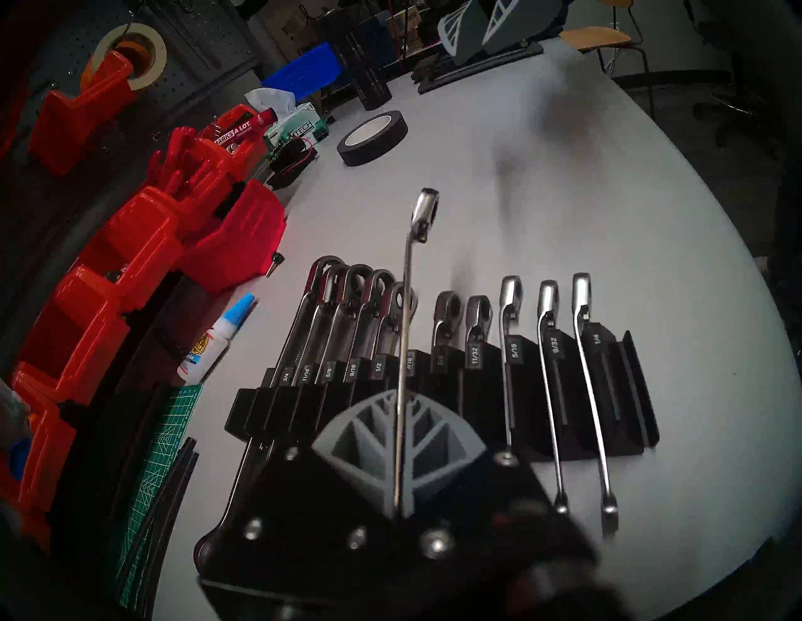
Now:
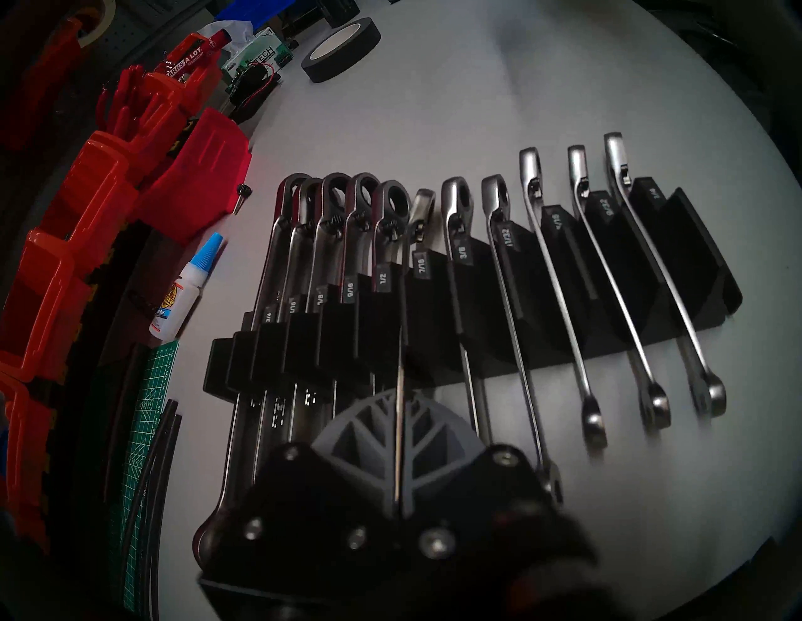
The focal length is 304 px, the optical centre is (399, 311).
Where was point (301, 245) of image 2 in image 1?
[321, 320]
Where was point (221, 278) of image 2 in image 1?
[249, 334]
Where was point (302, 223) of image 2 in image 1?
[326, 301]
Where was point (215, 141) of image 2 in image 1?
[256, 211]
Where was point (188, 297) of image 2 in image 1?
[217, 347]
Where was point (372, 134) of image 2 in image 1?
[392, 227]
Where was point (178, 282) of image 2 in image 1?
[210, 333]
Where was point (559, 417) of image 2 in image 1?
hidden
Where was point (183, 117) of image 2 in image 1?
[230, 184]
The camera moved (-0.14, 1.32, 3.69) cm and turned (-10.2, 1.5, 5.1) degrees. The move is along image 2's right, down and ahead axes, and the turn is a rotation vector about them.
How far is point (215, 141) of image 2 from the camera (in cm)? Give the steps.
Same point in image 1: (256, 211)
Lens distortion: too large to triangulate
Depth by eye ≈ 30.0 cm
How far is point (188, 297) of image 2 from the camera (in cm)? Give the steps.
Same point in image 1: (217, 347)
Lens distortion: too large to triangulate
Depth by eye ≈ 25.4 cm
